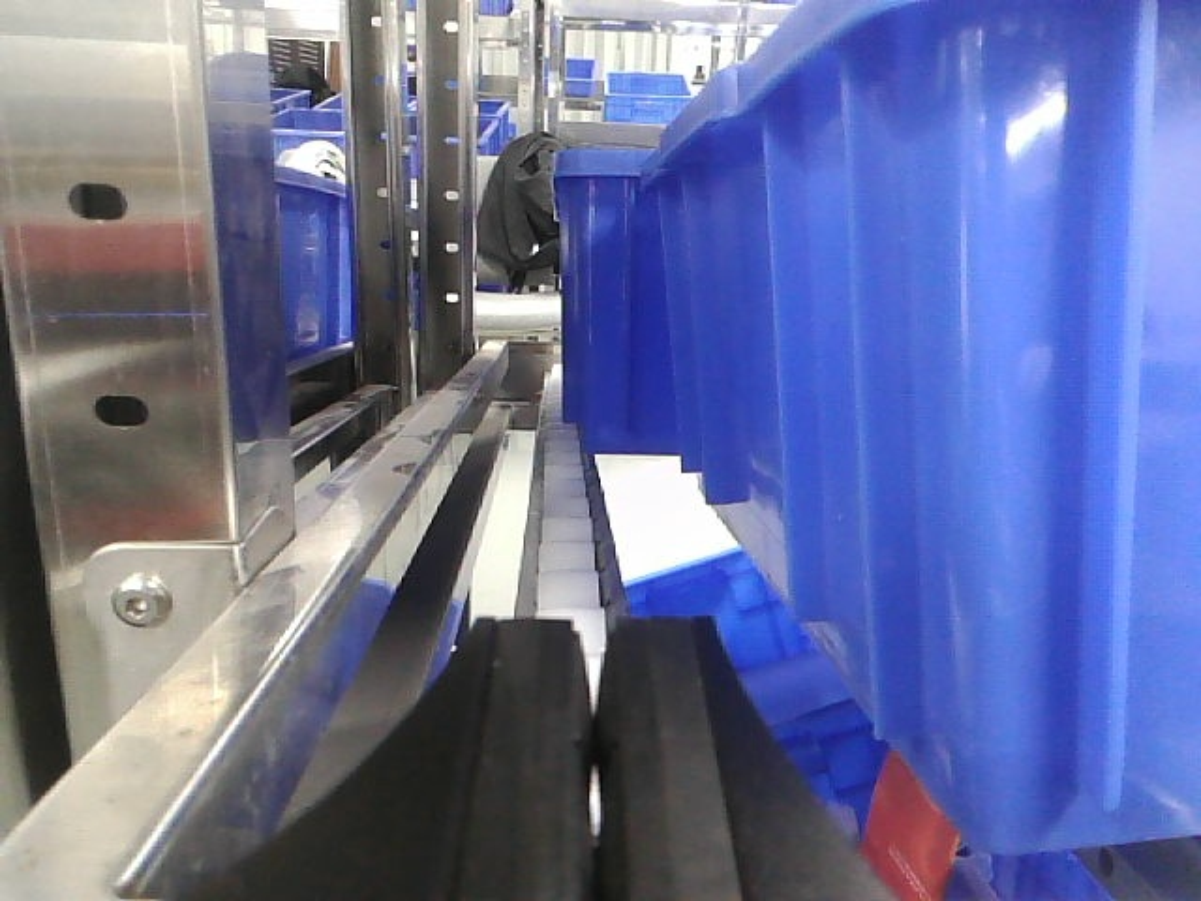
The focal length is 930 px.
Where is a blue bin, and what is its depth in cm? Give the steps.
Pixel: (620, 393)
Opposite edges: (606, 149), (621, 451)
Size in the image = sqrt((621 - 606)**2 + (451 - 149)**2) = 302 px
Real size ~ 17.4 cm
Distance = focal length * real size / size in the image = 930 * 17.4 / 302 = 53.6 cm
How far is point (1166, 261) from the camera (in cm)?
15.9
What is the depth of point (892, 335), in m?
0.18
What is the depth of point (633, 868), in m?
0.07
